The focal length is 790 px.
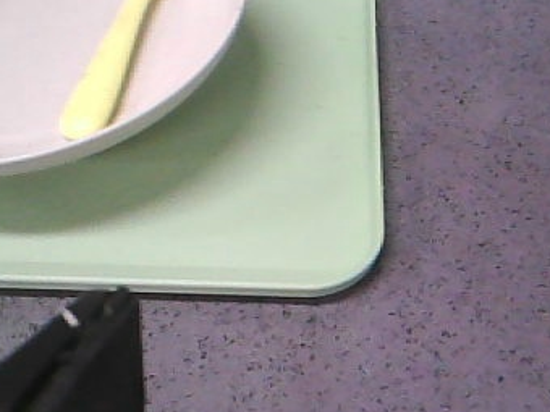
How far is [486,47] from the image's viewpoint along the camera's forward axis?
1.542ft

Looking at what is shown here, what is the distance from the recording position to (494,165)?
40.3cm

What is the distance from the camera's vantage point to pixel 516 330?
0.34 metres

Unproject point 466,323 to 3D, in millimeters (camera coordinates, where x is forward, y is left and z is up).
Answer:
(340, -81, -50)

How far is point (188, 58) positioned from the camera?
399 mm

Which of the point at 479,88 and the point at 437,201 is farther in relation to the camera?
the point at 479,88

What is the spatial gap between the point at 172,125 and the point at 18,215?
8.9 centimetres

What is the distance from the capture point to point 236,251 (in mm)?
366

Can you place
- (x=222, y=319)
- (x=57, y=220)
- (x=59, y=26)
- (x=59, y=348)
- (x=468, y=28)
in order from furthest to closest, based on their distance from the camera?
(x=468, y=28) > (x=59, y=26) > (x=57, y=220) > (x=222, y=319) > (x=59, y=348)

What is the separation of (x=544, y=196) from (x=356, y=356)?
0.13 metres

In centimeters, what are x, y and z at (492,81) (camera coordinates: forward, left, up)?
(44.7, -12.5, 7.1)

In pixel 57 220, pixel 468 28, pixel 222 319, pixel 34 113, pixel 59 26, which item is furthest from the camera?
pixel 468 28

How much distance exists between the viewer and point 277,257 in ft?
1.19

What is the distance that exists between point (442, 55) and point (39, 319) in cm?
26.6

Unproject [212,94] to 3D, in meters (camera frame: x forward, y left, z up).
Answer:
(0.439, 0.034, 0.062)

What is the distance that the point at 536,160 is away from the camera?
40.4 centimetres

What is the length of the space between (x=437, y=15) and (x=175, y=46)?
179 mm

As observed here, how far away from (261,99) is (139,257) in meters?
0.12

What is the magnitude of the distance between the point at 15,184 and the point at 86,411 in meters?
0.32

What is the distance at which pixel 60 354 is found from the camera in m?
0.10

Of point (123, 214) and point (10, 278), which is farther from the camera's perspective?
point (123, 214)

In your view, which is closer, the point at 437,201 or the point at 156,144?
the point at 437,201

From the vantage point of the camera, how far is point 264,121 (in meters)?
0.42
